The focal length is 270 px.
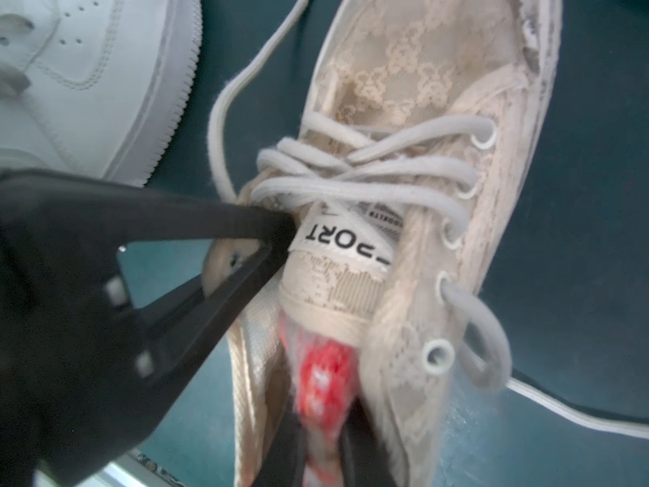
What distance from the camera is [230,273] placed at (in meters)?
0.090

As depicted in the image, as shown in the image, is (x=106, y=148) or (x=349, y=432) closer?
(x=349, y=432)

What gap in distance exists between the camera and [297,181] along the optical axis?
0.095 meters

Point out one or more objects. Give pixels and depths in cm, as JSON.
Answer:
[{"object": "red insole", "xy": [323, 376], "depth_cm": 7.4}]

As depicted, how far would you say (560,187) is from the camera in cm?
14.4

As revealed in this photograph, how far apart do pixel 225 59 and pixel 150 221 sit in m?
0.164

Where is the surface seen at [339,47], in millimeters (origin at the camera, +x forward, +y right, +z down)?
(124, 7, -83)

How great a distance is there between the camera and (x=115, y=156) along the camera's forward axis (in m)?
0.163

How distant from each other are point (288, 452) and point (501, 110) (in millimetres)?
115

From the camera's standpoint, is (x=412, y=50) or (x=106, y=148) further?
(x=106, y=148)

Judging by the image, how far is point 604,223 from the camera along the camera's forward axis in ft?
0.461

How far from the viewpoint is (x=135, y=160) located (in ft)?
0.574

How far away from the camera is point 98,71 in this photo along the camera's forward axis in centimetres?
14.3

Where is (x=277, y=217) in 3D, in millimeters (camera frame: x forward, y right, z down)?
(98, -17, -9)

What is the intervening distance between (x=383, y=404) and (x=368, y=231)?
0.149ft

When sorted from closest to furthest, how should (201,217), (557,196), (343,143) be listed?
(201,217), (343,143), (557,196)

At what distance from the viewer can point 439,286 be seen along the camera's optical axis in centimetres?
8.4

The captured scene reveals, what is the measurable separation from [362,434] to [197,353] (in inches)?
1.92
